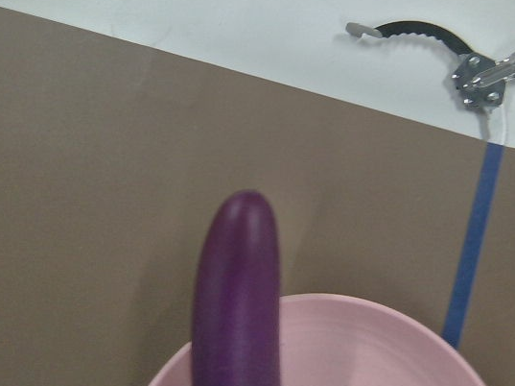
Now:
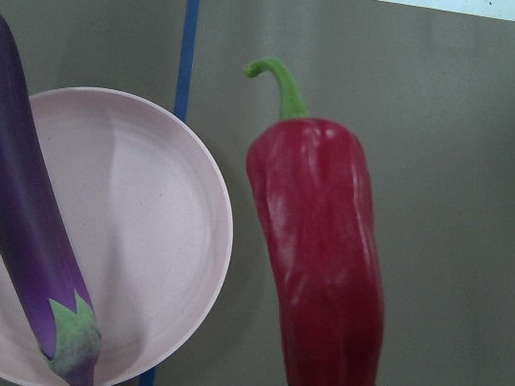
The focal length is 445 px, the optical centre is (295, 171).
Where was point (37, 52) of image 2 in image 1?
[285, 216]
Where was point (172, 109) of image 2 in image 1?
[442, 326]
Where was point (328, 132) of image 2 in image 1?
moved
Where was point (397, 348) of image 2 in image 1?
out of view
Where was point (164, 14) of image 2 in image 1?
[446, 191]
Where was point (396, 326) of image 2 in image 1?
out of view
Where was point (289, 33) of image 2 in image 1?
out of view
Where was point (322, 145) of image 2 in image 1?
moved
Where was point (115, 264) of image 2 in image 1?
out of view
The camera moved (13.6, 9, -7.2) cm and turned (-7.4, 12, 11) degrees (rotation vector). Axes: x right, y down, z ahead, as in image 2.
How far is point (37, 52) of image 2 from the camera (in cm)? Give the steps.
In image 1: (285, 216)
Lens distortion: small
Without the rotation = (285, 216) rotated by (7.4, -12, -11) degrees = (194, 169)
Shift in x = 194 − 37 = 157 px
Pixels from centre = 194 − 295 = -101 px
Depth = (focal length × move right − pixels from centre × move ahead) / shift = (445 × 13.6 − (-101) × (-7.2)) / 157 = (6052 − 727.2) / 157 = 5324.8 / 157 = 33.9 cm
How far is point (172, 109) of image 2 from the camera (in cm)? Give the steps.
In image 1: (442, 326)
Lens distortion: small
Without the rotation = (442, 326) rotated by (7.4, -12, -11) degrees = (361, 239)
Shift in x = 361 − 172 = 189 px
Pixels from centre = 361 − 295 = 66 px
Depth = (focal length × move right − pixels from centre × move ahead) / shift = (445 × 13.6 − 66 × (-7.2)) / 189 = (6052 − (-475.2)) / 189 = 6527.2 / 189 = 34.5 cm
